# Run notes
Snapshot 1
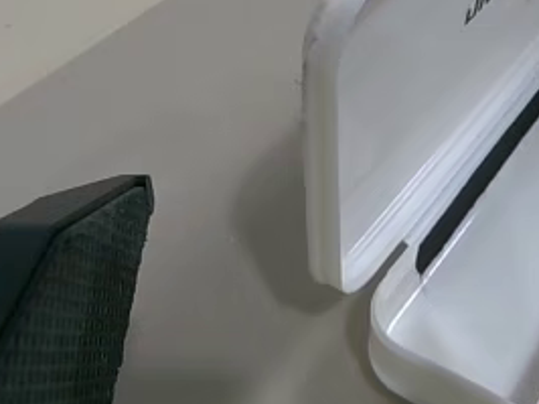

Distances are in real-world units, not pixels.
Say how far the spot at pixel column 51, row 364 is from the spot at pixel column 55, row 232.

approx. 1.3 centimetres

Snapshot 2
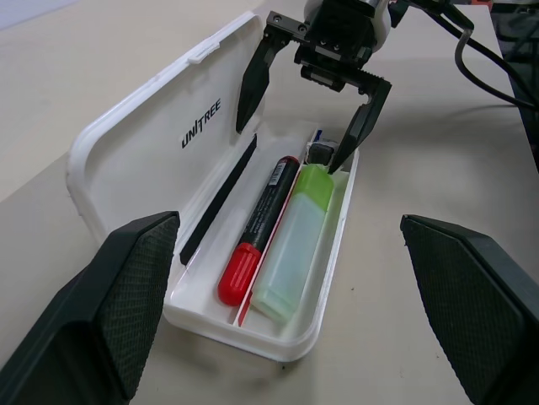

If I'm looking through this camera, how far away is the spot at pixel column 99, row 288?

approx. 6.1 centimetres

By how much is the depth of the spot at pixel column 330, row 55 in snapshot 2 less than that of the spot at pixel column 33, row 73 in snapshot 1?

7.5 centimetres

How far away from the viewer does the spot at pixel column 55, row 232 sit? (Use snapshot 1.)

approx. 7.9 centimetres

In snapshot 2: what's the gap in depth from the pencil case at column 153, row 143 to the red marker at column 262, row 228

approx. 4.3 centimetres

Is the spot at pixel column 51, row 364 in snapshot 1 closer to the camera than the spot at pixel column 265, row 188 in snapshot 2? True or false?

true

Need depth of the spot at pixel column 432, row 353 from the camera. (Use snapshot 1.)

approx. 20.0 centimetres

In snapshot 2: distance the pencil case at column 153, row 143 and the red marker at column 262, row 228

approx. 8.0 centimetres

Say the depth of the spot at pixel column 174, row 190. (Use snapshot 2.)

approx. 18.7 centimetres

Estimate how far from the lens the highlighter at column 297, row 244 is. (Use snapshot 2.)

approx. 19.3 centimetres

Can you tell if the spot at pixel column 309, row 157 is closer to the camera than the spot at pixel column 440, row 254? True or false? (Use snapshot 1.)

true

